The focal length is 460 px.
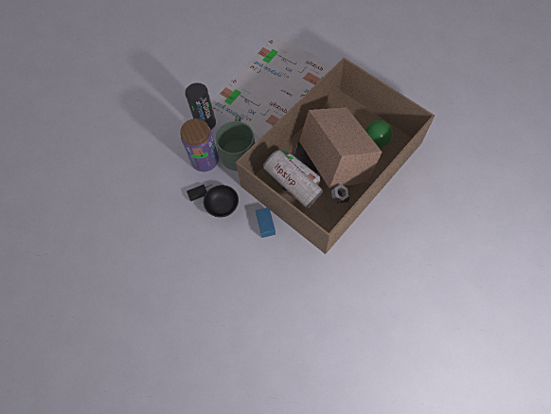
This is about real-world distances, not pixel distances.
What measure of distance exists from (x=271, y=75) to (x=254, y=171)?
0.31 meters

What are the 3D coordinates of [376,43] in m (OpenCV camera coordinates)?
(0.280, -0.455, 1.275)

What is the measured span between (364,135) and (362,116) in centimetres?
17.5

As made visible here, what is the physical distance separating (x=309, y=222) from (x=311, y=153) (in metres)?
0.20

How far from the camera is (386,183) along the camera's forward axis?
109.6 centimetres

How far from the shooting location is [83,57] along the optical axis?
1.29m

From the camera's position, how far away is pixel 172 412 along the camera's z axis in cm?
91.6

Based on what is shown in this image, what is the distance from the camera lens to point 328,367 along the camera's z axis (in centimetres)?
93.9

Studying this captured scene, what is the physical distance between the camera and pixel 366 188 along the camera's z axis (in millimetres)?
1094

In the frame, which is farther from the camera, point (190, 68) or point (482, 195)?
point (190, 68)

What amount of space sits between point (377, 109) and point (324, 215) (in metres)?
0.32

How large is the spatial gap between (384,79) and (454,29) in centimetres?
27.0

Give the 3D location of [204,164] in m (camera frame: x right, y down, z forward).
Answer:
(-0.169, -0.101, 1.091)

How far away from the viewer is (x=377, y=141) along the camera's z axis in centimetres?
109.0

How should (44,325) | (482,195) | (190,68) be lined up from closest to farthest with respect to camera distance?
(44,325) → (482,195) → (190,68)

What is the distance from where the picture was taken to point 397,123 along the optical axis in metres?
1.14

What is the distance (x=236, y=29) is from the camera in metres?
1.31

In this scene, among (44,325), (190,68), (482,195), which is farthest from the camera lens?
(190,68)

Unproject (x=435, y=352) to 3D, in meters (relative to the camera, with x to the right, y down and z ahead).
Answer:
(0.328, 0.298, 0.943)

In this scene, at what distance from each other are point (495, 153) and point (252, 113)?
0.61 m

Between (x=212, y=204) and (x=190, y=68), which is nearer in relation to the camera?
(x=212, y=204)

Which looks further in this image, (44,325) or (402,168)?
(402,168)

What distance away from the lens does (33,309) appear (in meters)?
1.01
